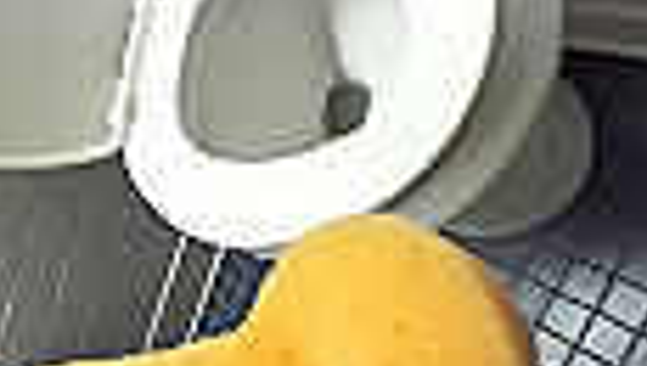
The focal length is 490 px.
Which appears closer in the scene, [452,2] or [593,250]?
[452,2]

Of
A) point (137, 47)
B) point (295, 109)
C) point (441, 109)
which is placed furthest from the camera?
point (295, 109)

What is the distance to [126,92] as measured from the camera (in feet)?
1.94

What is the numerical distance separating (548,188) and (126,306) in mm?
888

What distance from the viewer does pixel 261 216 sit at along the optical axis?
1.375 ft

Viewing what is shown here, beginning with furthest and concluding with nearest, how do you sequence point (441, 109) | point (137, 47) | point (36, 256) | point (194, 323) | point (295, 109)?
1. point (194, 323)
2. point (36, 256)
3. point (295, 109)
4. point (137, 47)
5. point (441, 109)

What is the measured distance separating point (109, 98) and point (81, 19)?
0.09 metres

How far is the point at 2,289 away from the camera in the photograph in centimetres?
87.2

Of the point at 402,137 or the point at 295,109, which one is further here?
the point at 295,109

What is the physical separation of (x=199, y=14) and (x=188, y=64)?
0.06m

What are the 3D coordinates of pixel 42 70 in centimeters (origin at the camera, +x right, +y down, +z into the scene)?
(-31.5, -12.6, 55.0)

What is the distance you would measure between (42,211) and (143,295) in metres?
0.31

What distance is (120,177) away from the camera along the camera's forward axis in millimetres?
955

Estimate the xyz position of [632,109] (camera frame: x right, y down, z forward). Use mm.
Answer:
(390, -92, 632)

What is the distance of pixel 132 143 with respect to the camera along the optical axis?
590 millimetres

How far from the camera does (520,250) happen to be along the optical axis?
694mm

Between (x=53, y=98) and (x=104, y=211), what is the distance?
1.457ft

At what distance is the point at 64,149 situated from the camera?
57.3 cm

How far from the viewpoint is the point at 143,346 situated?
112.5 cm

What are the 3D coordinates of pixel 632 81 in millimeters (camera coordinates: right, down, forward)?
(392, -128, 638)

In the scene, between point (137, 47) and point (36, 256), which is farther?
point (36, 256)

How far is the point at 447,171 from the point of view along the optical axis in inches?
13.04
